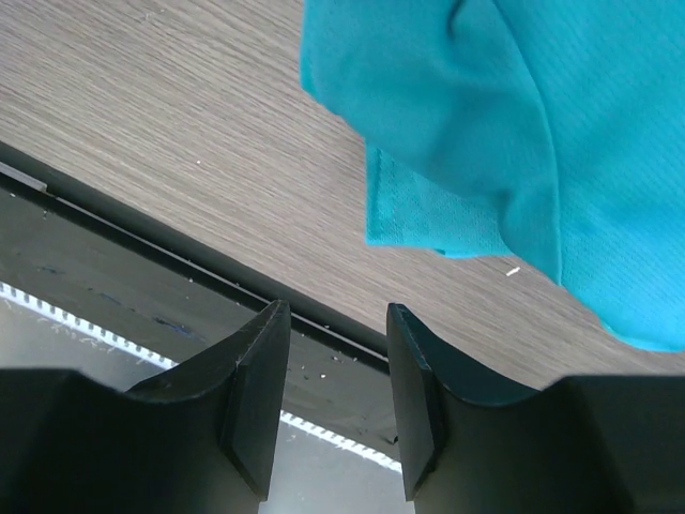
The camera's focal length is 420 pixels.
depth diff the surface at (12, 253) - the surface at (314, 237):
57 millimetres
depth diff the surface at (379, 364) - the surface at (459, 259):
79 millimetres
camera-to-surface at (239, 134) distance:
222 millimetres
